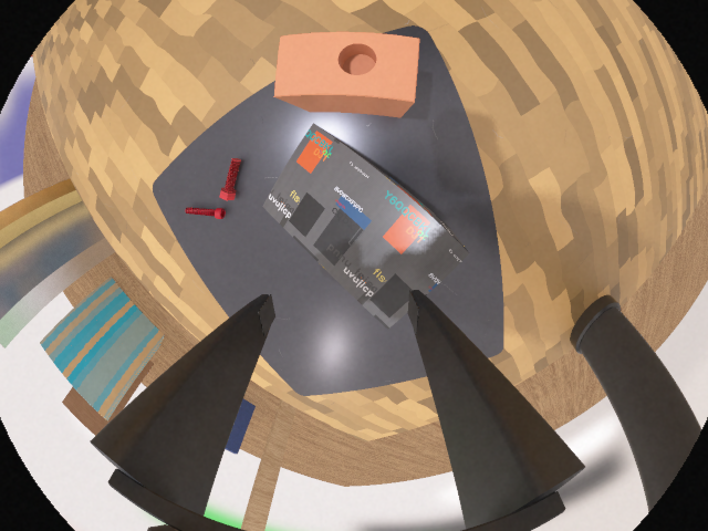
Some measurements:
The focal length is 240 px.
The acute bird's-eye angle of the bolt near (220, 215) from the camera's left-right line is 8°.
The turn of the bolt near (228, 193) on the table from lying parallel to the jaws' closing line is 63°.
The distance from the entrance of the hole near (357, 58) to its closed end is 0.014 m.
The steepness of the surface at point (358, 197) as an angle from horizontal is 21°.
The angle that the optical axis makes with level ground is 61°.
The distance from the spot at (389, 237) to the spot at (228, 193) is 0.126 m.
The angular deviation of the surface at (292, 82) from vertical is 90°.
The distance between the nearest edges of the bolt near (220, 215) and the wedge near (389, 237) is 0.037 m.
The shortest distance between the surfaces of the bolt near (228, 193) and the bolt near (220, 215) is 0.012 m.
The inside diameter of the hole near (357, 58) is 0.016 m.
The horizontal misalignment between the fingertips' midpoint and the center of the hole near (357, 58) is 0.120 m.
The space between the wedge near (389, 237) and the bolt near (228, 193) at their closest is 0.024 m.
